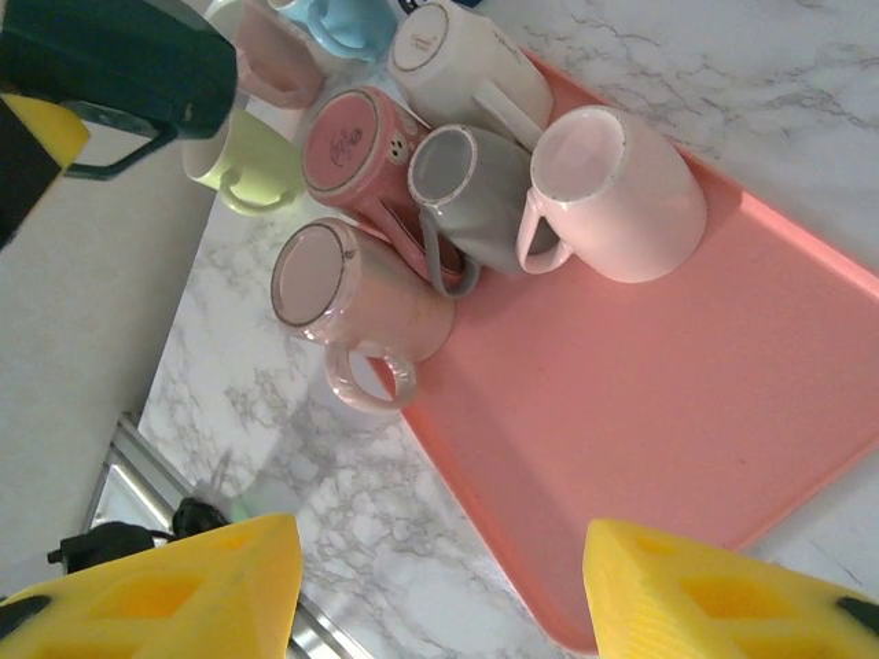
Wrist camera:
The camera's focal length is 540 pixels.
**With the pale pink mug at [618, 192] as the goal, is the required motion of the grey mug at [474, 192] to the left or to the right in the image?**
Right

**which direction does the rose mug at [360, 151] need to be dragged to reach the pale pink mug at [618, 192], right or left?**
Right

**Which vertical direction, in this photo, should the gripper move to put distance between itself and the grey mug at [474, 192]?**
Down

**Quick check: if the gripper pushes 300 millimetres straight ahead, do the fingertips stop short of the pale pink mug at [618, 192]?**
No

